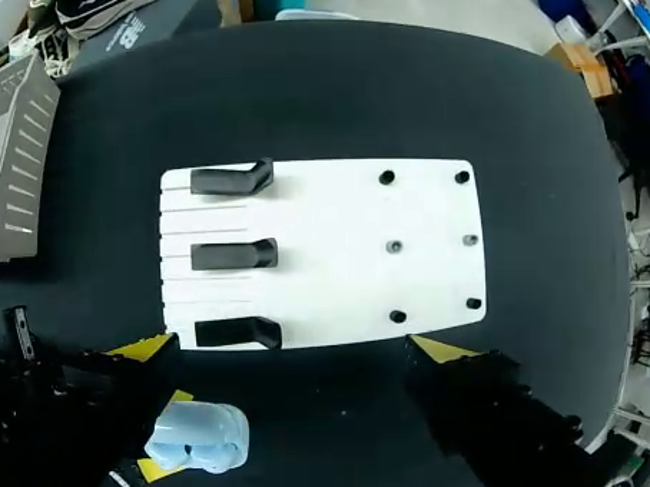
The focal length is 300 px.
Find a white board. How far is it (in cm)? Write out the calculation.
Location: (335, 284)
Edge pixels: (317, 160), (326, 345)
Apparent span = √((326 - 317)² + (345 - 160)²) = 185 px
Actual span ≈ 15.8 cm
Depth = focal length · actual span / apparent span = 300 · 15.8 / 185 = 25.6 cm
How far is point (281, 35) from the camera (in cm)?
28.5
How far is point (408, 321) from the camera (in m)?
0.242
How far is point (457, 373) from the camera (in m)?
0.066
